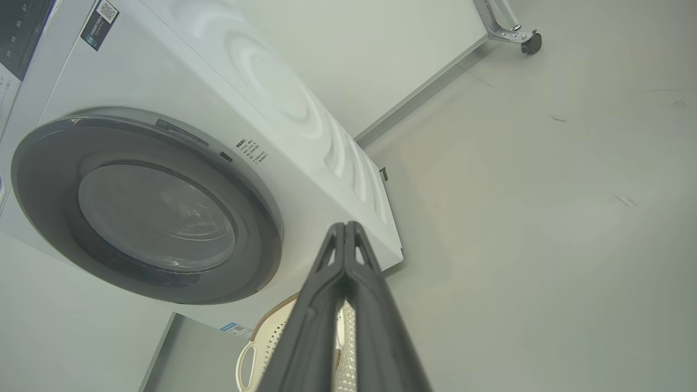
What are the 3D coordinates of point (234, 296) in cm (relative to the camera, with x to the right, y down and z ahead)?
(-25.9, 23.2, 61.8)

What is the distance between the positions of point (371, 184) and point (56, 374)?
4.410 ft

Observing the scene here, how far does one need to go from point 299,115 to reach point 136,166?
316 millimetres

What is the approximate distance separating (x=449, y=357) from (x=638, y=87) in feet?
2.233

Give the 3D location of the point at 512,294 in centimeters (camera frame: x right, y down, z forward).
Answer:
(29.2, 17.4, 47.3)

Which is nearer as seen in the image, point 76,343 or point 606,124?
point 606,124

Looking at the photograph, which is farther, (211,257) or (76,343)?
(76,343)

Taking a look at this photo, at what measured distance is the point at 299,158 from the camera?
47.7 cm

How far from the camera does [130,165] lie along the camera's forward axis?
46.2cm

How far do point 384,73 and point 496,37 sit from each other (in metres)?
0.406

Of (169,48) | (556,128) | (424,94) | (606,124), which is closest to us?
(169,48)

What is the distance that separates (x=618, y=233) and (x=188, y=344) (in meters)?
1.560

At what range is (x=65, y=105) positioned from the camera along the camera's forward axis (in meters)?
0.370

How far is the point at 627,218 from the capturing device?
425 mm

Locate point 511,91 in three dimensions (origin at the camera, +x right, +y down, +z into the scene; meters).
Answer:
(0.496, -0.317, 0.808)

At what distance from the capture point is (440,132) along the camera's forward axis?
91.7 centimetres

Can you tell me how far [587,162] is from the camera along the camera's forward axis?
52.5cm

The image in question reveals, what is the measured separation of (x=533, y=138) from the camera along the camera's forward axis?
649mm

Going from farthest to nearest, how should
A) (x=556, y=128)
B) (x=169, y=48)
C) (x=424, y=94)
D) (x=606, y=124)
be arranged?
(x=424, y=94) > (x=556, y=128) > (x=606, y=124) > (x=169, y=48)

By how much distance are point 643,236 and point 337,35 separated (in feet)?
3.113

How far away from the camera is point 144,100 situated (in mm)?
385

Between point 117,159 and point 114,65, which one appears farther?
point 117,159

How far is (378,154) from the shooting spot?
111.8cm
